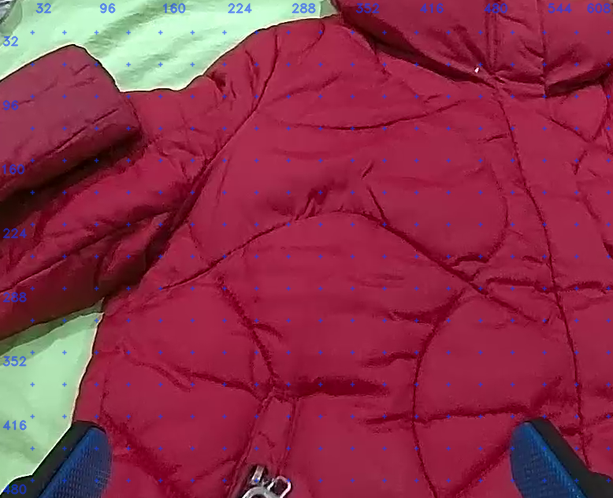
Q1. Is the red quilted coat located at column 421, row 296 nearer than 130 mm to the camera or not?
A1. No

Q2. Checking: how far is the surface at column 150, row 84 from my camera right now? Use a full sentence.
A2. Relative to the camera, the surface at column 150, row 84 sits at a depth of 370 mm.

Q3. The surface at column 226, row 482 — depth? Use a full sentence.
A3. The depth of the surface at column 226, row 482 is 175 mm.

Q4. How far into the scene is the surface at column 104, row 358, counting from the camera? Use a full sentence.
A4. The depth of the surface at column 104, row 358 is 207 mm.

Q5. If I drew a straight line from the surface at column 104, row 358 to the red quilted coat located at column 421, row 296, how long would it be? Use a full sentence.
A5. The Euclidean distance from the surface at column 104, row 358 to the red quilted coat located at column 421, row 296 measures 149 mm.

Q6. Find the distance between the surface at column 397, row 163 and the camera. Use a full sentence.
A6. The surface at column 397, row 163 is at a depth of 265 mm.

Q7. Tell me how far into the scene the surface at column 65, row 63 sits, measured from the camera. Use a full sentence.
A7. The estimated depth of the surface at column 65, row 63 from the camera is 271 mm.

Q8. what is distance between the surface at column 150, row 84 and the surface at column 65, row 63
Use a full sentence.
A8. The distance from the surface at column 150, row 84 to the surface at column 65, row 63 is 104 mm.

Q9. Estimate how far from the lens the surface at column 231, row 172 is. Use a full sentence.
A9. The distance from the camera to the surface at column 231, row 172 comes out to 256 mm.

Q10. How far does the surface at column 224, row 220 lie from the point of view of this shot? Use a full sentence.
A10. The surface at column 224, row 220 appears at a camera distance of 243 mm.

